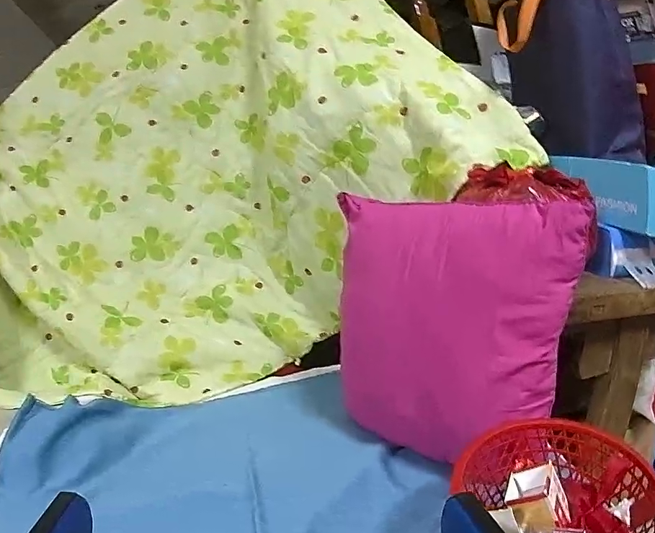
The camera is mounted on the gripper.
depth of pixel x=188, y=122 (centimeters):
111.2
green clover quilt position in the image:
x=191, y=201
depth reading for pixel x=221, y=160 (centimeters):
113.7
